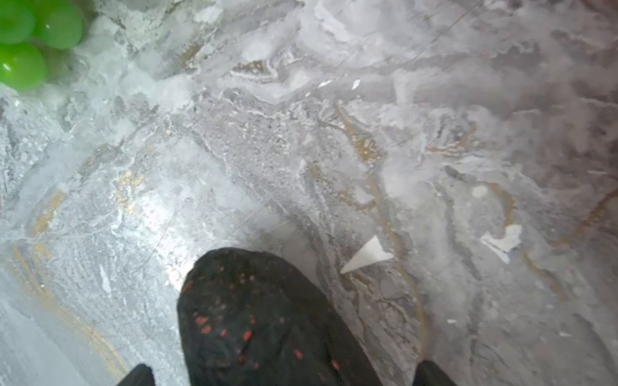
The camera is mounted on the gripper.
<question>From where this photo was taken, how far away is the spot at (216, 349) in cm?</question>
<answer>8.3 centimetres.</answer>
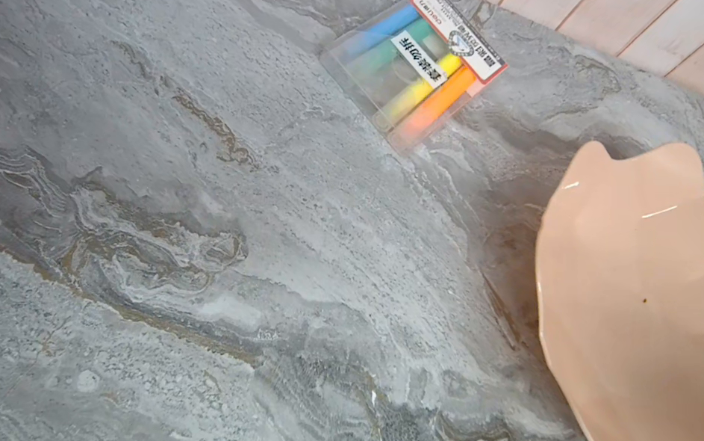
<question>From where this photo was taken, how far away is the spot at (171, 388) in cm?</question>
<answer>26.6 centimetres.</answer>
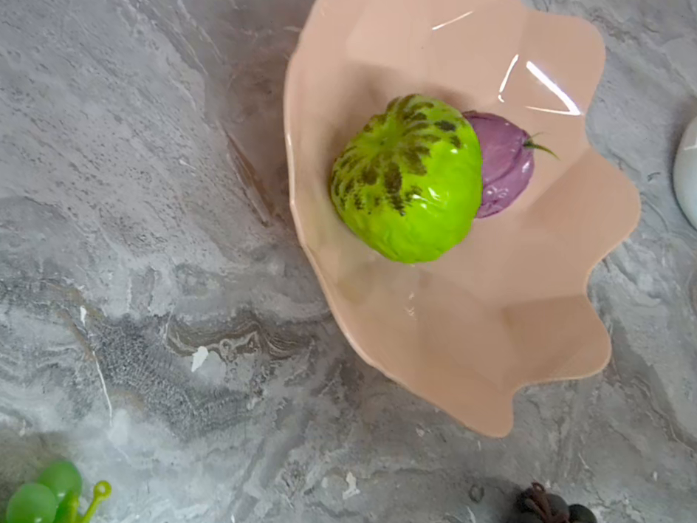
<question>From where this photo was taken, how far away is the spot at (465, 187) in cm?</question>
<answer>26.0 centimetres.</answer>
